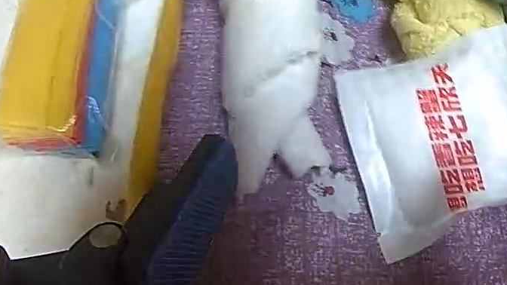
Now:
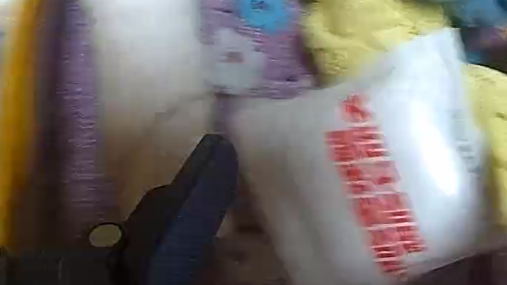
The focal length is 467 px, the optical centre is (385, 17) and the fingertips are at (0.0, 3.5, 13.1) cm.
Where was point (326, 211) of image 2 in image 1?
[406, 155]
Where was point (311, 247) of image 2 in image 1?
[388, 185]
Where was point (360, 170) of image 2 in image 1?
[440, 121]
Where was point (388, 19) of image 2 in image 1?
[465, 11]
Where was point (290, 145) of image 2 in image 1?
[380, 102]
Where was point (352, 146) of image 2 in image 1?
[436, 102]
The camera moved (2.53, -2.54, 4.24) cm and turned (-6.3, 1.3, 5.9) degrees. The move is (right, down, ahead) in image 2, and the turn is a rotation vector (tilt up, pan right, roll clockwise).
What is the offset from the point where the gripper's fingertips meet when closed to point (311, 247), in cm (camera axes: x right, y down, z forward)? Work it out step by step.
Same point in image 1: (388, 185)
Lens distortion: too large to triangulate
Depth ~ 12.2 cm
Right of the camera ~ -2.2 cm
Down from the camera ~ 6.7 cm
From the fingertips = (right, down, depth) - fingertips = (-2.2, 6.7, 12.2) - (0.0, 3.5, 13.1) = (-2.2, 3.2, -0.9) cm
Between the fingers? no
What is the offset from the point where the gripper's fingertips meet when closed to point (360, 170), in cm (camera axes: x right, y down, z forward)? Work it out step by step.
Same point in image 1: (440, 121)
Lens distortion: small
Corrected for the turn = (440, 121) rotated by (6.3, -1.3, -5.9) degrees = (436, 63)
Disparity in y = 63 - 170 = -107 px
Pixels from centre = 63 - 17 = 46 px
Depth = (focal length * move down - pixels from centre * move ahead) / disparity = (467 * (-2.54) - 46 * 4.24) / (-107) = (-1186.18 - 195.04) / (-107) = -1381.22 / (-107) = 12.9 cm
Right of the camera ~ -0.7 cm
Down from the camera ~ 4.4 cm
From the fingertips = (right, down, depth) - fingertips = (-0.7, 4.4, 12.9) - (0.0, 3.5, 13.1) = (-0.7, 0.9, -0.2) cm
Between the fingers? yes
